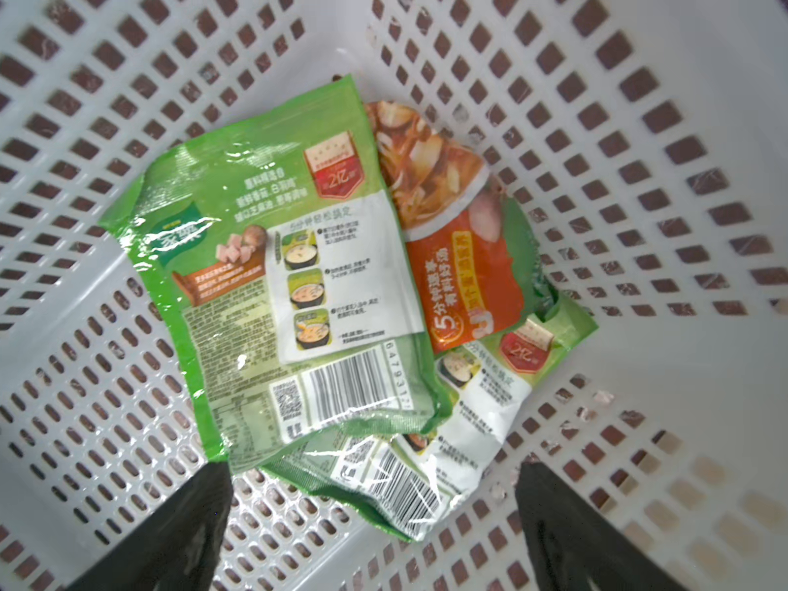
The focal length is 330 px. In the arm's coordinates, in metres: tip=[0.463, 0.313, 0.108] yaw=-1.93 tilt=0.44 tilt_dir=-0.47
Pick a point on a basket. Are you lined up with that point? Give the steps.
Basket: pixel (657, 119)
Spot straight below the gripper: (368, 415)
Gap right in the image ≈ 0.077 m
Gap up in the image ≈ 0.095 m
Image right, in the arm's axes = (cos(yaw), sin(yaw)) = (cos(-1.93), sin(-1.93)) = (-0.352, -0.936)
Image up, in the arm's axes = (-sin(yaw), cos(yaw)) = (0.936, -0.352)
Move = gap right × image right + gap up × image up = 0.077 × (-0.352, -0.936) + 0.095 × (0.936, -0.352) = (0.062, -0.106) m
Goal = tip + move = (0.463, 0.313) + (0.062, -0.106) = (0.525, 0.207) m
Length of the move = √(0.062² + (-0.106)²) = 0.123 m
Lined up (within 0.02 m)? 0.123 ≥ 0.02, so no
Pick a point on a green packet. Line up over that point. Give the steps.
Green packet: pixel (253, 226)
Spot straight below the gripper: (368, 415)
Gap right in the image ≈ -0.055 m
Gap up in the image ≈ 0.078 m
Image right, in the arm's axes = (cos(yaw), sin(yaw)) = (cos(-1.93), sin(-1.93)) = (-0.352, -0.936)
Image up, in the arm's axes = (-sin(yaw), cos(yaw)) = (0.936, -0.352)
Move = gap right × image right + gap up × image up = -0.055 × (-0.352, -0.936) + 0.078 × (0.936, -0.352) = (0.092, 0.024) m
Goal = tip + move = (0.463, 0.313) + (0.092, 0.024) = (0.555, 0.337) m
Length of the move = √(0.092² + 0.024²) = 0.095 m
Lined up before the move (within 0.02 m)? 0.095 ≥ 0.02, so no
